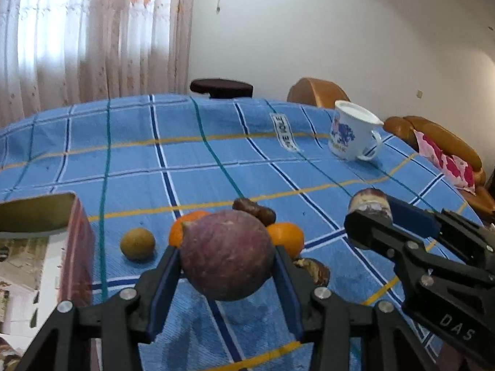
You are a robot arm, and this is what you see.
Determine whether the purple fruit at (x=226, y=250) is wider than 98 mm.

No.

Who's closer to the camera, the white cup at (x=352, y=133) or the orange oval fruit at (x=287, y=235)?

orange oval fruit

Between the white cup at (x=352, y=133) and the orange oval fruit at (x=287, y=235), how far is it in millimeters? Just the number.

294

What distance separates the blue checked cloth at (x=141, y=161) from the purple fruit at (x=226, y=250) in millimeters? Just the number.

241

